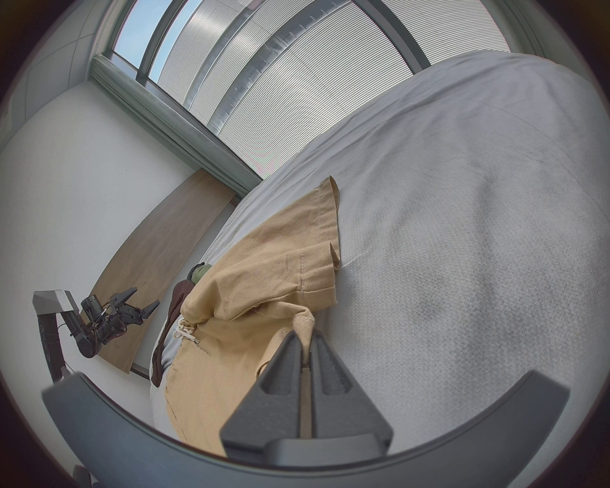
### Is point (368, 115) nearer than 250 mm to the camera or not? Return JSON.
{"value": false}

### Tell me how far into the scene point (328, 324) sits, measured from the camera. Use millimeters. Return JSON.
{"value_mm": 116}

### Report the point-to-point distance between point (328, 182) and point (248, 361). Use millimeters. Return JSON.
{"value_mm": 244}

